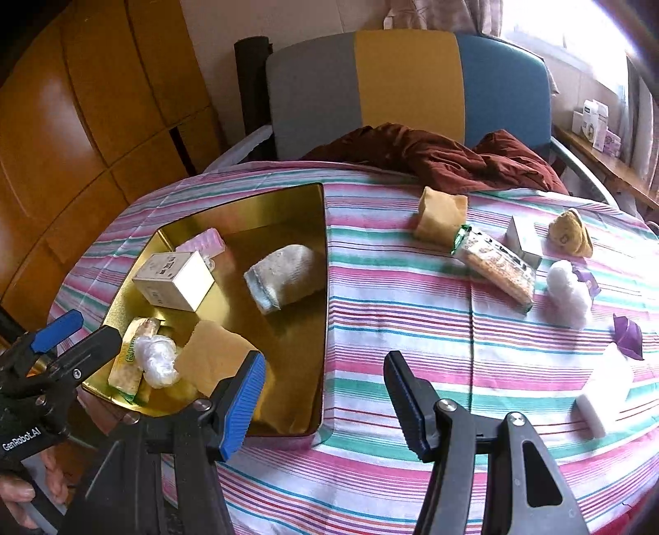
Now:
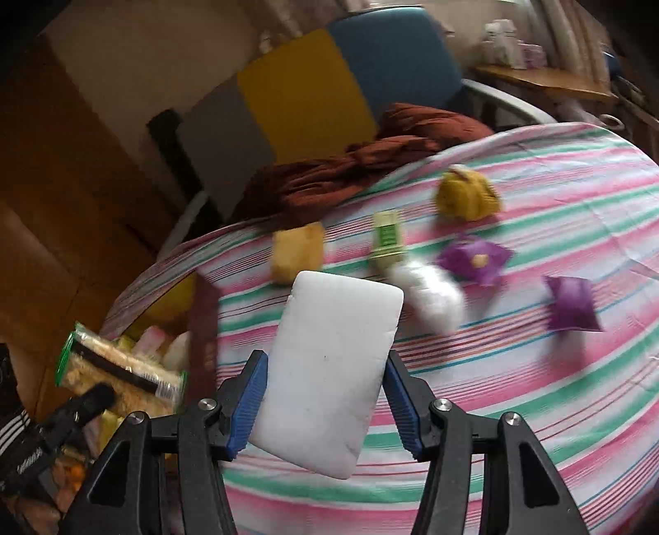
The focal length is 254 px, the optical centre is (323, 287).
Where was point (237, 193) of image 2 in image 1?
[305, 141]
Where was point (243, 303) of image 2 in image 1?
[365, 240]
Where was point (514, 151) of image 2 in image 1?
[594, 218]
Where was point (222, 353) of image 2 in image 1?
[335, 285]
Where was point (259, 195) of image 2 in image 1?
[384, 147]
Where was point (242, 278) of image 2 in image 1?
[359, 215]
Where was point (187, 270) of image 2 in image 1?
[267, 187]
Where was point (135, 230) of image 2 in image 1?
[180, 139]
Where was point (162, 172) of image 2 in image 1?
[228, 95]
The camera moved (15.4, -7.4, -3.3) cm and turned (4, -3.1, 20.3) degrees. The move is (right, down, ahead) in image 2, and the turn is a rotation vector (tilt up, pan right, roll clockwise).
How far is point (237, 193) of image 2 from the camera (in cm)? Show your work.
In image 1: (305, 141)
Lens distortion: too large to triangulate
Estimated depth ≈ 98.2 cm
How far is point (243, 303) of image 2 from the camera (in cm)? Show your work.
In image 1: (365, 240)
Lens distortion: small
Without the rotation = (365, 240) rotated by (-4, 3.1, -20.3) degrees = (363, 243)
Shift in x = 363 - 243 = 120 px
Pixels from centre = 363 - 323 = 40 px
Depth = (focal length × move right - pixels from centre × move ahead) / shift = (254 × 15.4 - 40 × (-3.3)) / 120 = (3911.6 - (-132)) / 120 = 4043.6 / 120 = 33.7 cm
